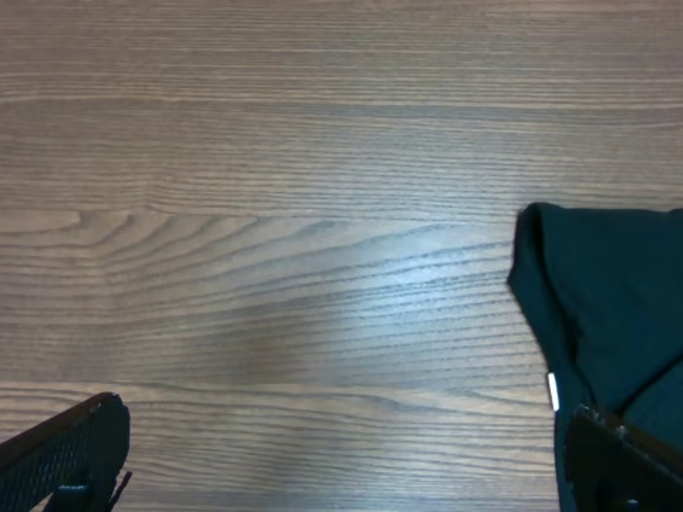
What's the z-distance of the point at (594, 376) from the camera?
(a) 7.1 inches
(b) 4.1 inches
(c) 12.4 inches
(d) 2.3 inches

(c)

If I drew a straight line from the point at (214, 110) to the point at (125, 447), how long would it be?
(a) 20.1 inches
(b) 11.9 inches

(b)

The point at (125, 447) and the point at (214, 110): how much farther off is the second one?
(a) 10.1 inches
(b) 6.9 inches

(a)

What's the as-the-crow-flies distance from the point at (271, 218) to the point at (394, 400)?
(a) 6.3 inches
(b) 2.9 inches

(a)

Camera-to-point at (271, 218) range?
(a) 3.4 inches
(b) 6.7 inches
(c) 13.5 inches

(c)

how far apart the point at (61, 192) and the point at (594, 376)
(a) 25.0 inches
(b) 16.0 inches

(b)

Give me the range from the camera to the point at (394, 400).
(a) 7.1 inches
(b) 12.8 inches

(b)

